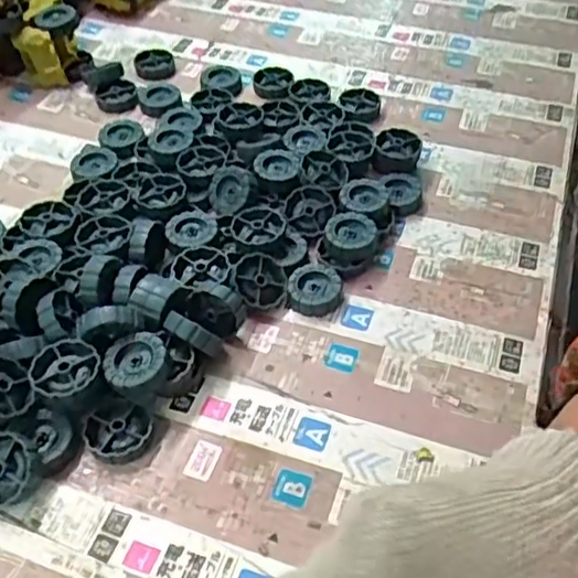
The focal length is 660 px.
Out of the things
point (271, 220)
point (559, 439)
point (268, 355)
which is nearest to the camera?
point (559, 439)

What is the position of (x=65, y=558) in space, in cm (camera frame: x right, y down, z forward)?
(-11.9, 14.4, 35.7)

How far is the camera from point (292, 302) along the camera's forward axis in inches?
18.08

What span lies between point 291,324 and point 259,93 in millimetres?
266

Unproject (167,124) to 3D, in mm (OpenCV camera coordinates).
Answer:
(-105, -142, 576)

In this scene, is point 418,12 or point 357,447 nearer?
point 357,447

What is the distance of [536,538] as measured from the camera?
22.7 cm

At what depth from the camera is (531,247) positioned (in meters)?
0.488

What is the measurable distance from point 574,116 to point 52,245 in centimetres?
44.8

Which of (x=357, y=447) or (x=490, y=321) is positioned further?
(x=490, y=321)

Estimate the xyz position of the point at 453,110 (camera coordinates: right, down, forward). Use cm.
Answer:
(14.9, -16.1, 59.4)

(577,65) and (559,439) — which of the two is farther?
(577,65)

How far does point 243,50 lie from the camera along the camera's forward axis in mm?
671

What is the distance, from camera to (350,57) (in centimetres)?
64.6

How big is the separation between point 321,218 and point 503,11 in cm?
33.1

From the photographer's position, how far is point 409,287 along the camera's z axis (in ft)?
1.546

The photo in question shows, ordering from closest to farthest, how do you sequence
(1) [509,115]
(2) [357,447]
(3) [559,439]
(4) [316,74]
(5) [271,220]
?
(3) [559,439] → (2) [357,447] → (5) [271,220] → (1) [509,115] → (4) [316,74]

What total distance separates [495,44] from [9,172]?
0.457 meters

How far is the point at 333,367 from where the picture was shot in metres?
0.432

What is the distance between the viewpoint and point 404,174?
52.1 centimetres

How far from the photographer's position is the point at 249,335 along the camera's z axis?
1.484ft

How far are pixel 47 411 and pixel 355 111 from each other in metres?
0.358

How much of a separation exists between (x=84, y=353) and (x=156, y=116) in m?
0.280
